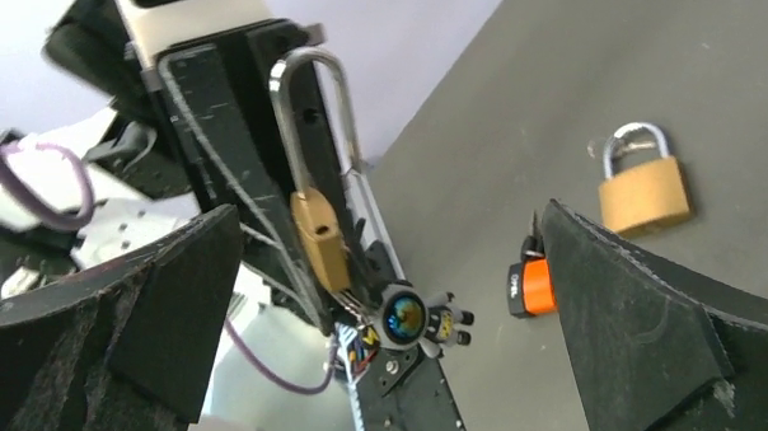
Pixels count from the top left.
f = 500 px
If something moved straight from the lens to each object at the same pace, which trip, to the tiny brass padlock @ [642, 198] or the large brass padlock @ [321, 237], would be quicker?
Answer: The large brass padlock
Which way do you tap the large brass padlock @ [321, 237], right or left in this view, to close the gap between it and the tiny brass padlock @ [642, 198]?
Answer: Right
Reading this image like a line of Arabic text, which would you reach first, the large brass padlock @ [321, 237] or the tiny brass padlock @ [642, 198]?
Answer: The tiny brass padlock
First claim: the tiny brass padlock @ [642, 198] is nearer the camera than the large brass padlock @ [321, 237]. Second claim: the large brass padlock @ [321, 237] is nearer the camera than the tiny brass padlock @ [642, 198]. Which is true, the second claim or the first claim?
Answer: The second claim
